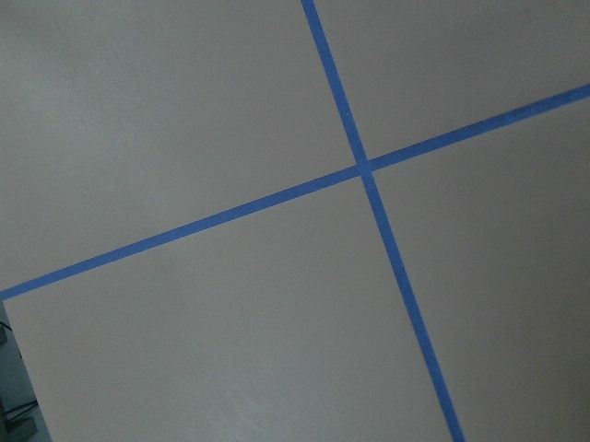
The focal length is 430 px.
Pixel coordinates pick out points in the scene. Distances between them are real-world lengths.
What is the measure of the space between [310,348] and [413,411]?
0.103 meters

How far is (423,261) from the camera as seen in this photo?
1.181 feet

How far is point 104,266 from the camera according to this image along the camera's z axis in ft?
1.375

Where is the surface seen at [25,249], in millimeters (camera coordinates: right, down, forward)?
(-275, 26, 435)

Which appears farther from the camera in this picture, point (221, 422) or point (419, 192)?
point (221, 422)

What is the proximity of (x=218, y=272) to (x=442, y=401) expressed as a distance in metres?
0.226

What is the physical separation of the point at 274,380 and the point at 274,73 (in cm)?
27.6

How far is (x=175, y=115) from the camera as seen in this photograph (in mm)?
393

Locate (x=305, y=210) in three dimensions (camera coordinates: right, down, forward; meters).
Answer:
(0.009, -0.012, 0.376)

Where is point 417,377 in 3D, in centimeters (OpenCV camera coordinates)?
(10.4, 13.2, 36.8)

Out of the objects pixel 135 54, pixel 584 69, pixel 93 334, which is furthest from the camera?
pixel 93 334

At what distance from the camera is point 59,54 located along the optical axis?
0.412 meters

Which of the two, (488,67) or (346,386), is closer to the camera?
(488,67)

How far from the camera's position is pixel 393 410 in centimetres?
37.4

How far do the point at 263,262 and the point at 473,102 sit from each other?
0.726 feet

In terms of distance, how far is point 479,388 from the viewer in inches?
14.11

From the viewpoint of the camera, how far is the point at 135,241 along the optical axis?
41.1 cm

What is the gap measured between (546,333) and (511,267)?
6.0cm

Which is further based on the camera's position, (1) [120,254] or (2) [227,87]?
(1) [120,254]

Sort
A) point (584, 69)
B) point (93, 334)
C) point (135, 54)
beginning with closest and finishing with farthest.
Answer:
point (584, 69) → point (135, 54) → point (93, 334)

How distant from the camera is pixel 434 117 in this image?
1.148 feet

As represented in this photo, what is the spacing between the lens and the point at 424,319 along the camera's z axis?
36.3cm

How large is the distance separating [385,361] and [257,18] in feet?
1.043
